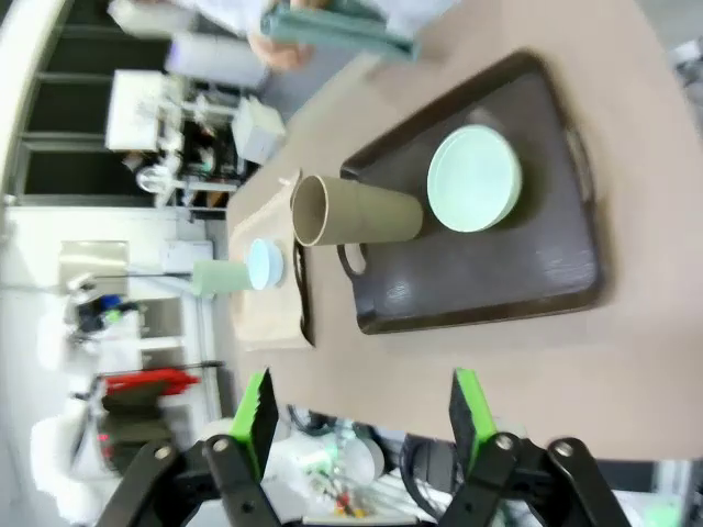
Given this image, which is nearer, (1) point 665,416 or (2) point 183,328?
(1) point 665,416

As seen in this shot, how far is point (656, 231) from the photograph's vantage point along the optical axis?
0.29 m

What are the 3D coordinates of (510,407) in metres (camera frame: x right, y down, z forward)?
(0.211, 0.167, 0.456)

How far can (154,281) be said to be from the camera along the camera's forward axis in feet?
12.09

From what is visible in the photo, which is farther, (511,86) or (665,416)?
(511,86)

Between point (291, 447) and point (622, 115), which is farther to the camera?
point (291, 447)

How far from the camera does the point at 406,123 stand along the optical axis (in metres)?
0.53

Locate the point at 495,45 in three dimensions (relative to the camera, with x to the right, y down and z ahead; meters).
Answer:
(0.196, -0.294, 0.427)

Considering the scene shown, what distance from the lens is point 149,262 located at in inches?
144.65

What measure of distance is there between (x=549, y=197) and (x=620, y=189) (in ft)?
0.28

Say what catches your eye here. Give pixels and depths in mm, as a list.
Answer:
- brown cup [357, 212]: 462 mm

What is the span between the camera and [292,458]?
41.18 inches

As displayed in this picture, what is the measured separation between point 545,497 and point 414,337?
1.725 ft

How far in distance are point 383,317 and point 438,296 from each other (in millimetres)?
129

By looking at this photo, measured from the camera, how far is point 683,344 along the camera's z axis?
0.874ft

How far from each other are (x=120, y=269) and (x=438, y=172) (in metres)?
3.83

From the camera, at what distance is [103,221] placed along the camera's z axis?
3461mm

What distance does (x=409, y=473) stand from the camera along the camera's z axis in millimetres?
737
